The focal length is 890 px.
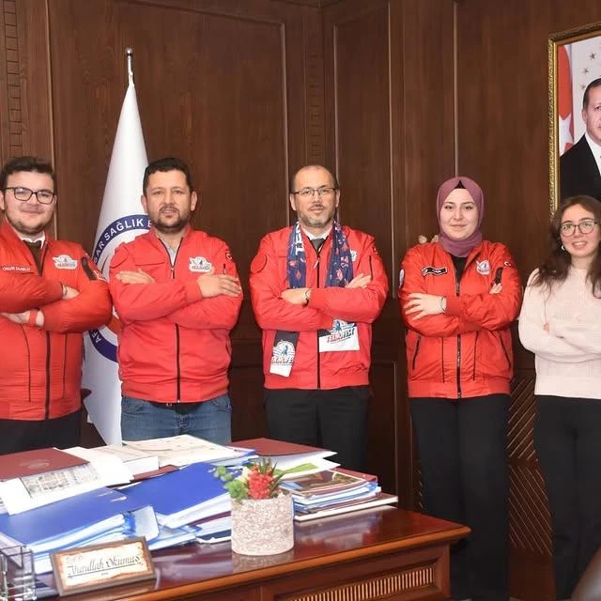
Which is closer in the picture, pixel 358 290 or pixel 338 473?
pixel 338 473

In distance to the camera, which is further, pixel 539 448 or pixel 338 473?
pixel 539 448

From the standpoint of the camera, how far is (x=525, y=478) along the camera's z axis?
3.96 meters

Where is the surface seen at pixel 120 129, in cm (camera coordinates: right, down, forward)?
(-81, -78, 404)

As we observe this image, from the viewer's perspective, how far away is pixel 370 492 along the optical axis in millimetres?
1854

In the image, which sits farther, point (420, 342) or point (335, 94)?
point (335, 94)

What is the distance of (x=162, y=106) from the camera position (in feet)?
14.3

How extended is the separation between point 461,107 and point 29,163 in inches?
80.9

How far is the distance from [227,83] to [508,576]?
2.70 meters

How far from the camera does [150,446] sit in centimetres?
207

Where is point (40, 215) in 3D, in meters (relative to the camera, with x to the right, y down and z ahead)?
(-0.99, -0.32, 3.39)

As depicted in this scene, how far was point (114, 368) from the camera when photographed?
3924 millimetres

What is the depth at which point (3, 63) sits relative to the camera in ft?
12.6

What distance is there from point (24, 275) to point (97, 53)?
142 centimetres

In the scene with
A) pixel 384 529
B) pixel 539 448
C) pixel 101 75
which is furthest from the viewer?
pixel 101 75

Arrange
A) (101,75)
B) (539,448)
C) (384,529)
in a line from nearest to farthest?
(384,529), (539,448), (101,75)

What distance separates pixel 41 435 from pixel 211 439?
24.8 inches

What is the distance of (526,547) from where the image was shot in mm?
3980

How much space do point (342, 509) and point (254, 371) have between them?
2817 mm

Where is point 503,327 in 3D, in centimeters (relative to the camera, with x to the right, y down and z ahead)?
(81, 11, 356)

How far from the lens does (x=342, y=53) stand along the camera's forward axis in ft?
15.4

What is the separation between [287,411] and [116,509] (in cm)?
200

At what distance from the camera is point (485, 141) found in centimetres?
418
